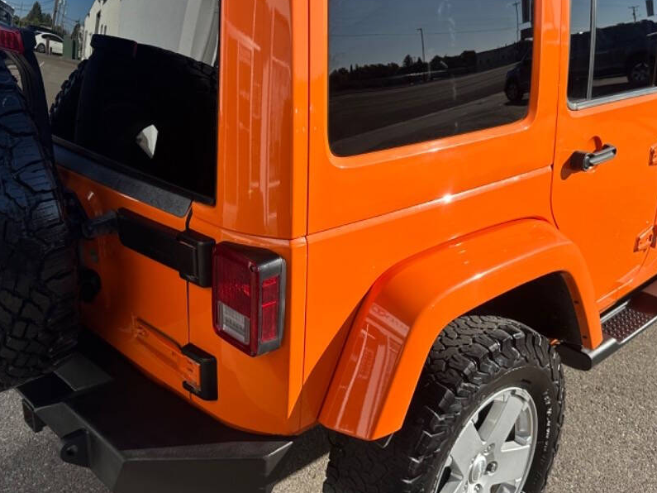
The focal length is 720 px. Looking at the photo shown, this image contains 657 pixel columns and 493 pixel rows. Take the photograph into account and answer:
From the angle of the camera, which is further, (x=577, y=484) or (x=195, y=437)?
(x=577, y=484)

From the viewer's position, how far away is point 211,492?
1.91 meters

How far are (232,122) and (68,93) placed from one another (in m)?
0.85

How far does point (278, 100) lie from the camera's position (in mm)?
1584

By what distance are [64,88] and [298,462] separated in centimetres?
165

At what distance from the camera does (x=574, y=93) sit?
7.59 ft

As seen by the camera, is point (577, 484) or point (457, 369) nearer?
point (457, 369)

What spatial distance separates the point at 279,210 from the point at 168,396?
0.76 meters

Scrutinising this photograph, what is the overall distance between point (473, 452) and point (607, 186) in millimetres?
1068

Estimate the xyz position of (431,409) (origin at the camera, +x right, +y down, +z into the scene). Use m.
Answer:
(0.28, 0.44, 1.99)

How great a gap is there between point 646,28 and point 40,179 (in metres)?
2.15

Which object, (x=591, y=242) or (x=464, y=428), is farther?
(x=591, y=242)

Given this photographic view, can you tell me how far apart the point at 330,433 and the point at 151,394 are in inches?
20.7

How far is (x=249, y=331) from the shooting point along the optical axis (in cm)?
173

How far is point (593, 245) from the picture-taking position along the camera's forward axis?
262cm

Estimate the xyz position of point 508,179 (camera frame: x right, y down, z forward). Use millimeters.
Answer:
(545, -201, 2160)

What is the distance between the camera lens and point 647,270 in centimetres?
312

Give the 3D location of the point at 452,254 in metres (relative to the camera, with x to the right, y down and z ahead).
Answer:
(0.34, 0.02, 2.00)

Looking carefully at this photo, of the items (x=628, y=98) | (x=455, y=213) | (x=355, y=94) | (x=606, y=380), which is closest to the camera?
(x=355, y=94)

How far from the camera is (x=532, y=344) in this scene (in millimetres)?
2233

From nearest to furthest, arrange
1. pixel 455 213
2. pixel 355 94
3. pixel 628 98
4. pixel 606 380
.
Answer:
pixel 355 94 < pixel 455 213 < pixel 628 98 < pixel 606 380

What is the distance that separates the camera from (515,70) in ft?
6.81

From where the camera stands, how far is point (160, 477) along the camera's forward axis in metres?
1.88
